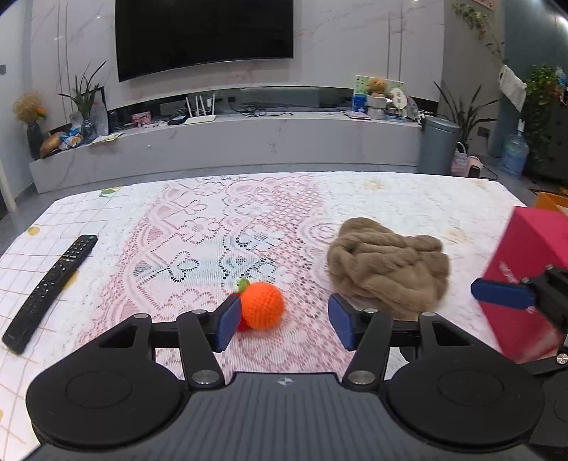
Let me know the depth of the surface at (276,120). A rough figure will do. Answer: approx. 1.4 m
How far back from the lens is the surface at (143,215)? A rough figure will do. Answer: approx. 0.4 m
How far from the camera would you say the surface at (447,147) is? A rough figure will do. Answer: approx. 1.4 m
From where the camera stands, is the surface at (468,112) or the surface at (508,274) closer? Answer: the surface at (508,274)
